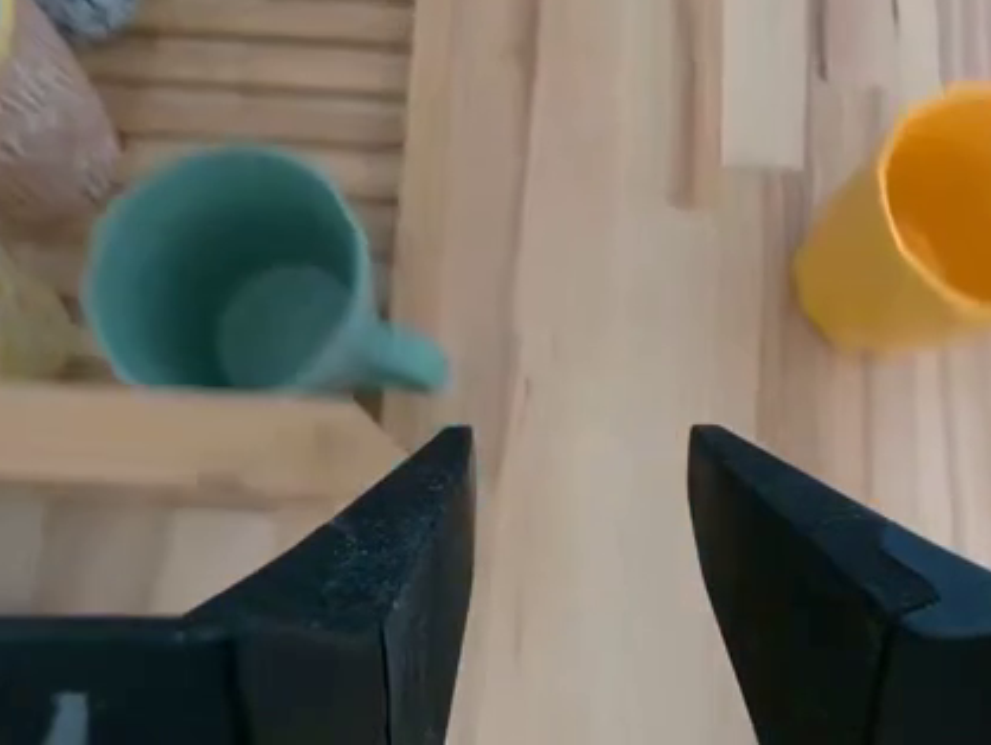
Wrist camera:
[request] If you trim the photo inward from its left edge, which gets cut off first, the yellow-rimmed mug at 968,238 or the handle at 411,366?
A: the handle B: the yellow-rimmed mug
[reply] A: the handle
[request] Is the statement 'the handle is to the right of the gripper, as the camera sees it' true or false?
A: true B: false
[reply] B: false
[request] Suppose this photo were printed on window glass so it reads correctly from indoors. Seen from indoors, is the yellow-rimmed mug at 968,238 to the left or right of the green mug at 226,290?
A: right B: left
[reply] A: right
